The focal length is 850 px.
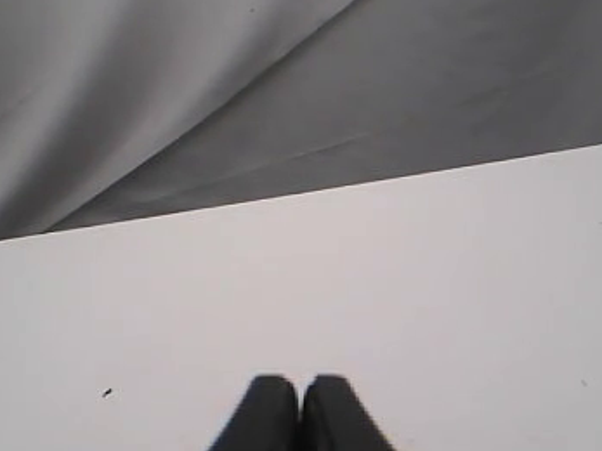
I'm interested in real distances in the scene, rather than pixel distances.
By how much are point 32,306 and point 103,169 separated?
2.183 ft

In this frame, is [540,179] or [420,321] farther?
[540,179]

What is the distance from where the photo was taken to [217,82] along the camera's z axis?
123.5 cm

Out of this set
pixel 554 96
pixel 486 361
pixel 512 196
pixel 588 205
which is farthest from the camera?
pixel 554 96

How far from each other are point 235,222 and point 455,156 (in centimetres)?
59.8

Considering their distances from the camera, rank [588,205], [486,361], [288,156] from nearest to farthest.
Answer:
[486,361] → [588,205] → [288,156]

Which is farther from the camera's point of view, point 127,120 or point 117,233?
point 127,120

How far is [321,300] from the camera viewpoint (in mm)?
570

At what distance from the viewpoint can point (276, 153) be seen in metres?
1.283

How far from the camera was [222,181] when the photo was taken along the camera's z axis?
131.5cm

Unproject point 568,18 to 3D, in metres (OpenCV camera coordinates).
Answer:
(0.350, -0.272, 1.140)

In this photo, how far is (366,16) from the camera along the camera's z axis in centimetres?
116.8

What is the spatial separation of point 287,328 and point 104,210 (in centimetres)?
87.3

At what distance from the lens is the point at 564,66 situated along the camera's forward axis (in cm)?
116.8

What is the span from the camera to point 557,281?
51.3 centimetres

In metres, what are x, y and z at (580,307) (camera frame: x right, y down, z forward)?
(0.157, 0.046, 0.484)

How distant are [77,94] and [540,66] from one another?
65.6 centimetres

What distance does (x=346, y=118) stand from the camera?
48.89 inches

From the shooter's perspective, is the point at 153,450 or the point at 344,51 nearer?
the point at 153,450

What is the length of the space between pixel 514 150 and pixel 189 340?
784mm

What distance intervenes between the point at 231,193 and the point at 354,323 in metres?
0.808

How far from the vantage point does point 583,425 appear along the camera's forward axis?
399 millimetres

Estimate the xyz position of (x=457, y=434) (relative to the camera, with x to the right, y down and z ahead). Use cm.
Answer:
(7.6, 10.2, 41.7)
